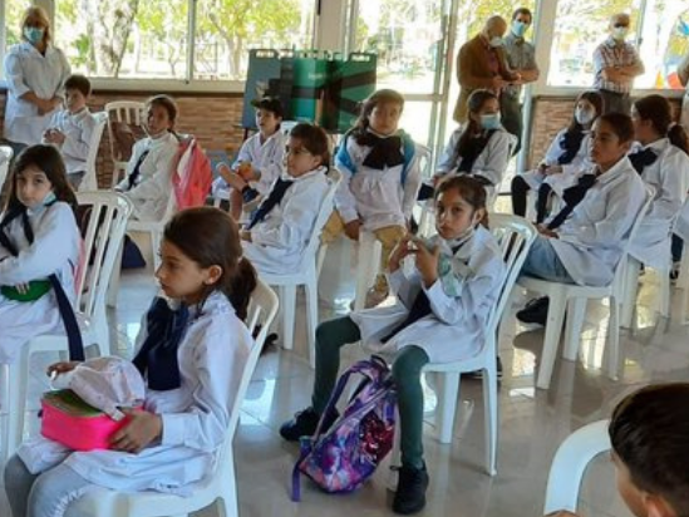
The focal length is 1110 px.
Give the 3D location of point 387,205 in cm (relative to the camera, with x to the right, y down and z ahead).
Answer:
(19, -24, 498)

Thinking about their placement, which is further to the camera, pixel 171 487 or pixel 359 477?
pixel 359 477

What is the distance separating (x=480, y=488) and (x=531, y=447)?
41 cm

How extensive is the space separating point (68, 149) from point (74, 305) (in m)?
2.68

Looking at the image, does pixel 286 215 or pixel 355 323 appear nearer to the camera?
pixel 355 323

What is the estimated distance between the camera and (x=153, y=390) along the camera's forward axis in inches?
93.2

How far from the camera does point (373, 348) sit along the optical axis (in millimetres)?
3285

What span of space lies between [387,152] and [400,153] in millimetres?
75

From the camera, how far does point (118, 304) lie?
4.91 meters

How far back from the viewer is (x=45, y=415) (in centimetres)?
227

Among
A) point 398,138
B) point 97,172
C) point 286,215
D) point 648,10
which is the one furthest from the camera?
point 648,10

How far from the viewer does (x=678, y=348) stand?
488 centimetres

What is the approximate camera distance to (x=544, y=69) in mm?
8930

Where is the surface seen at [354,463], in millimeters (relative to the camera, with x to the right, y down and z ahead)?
(28, 579, 3135)

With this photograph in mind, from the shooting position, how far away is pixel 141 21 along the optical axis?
23.9 feet

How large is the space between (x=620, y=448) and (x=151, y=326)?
1.26m

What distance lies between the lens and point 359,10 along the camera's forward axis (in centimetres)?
806

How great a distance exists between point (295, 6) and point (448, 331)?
16.5 feet

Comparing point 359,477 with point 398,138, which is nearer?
point 359,477

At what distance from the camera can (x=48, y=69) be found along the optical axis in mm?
6457

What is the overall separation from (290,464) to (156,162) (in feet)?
7.01

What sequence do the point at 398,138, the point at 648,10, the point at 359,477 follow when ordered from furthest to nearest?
the point at 648,10 > the point at 398,138 > the point at 359,477

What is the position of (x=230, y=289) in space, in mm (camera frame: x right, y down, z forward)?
(-252, 68, 2454)
